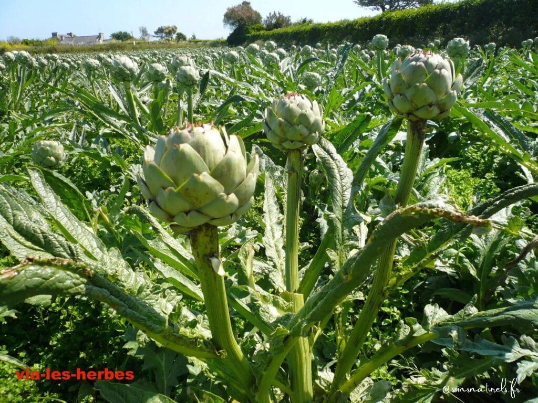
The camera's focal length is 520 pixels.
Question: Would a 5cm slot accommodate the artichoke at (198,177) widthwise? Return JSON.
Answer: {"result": false}

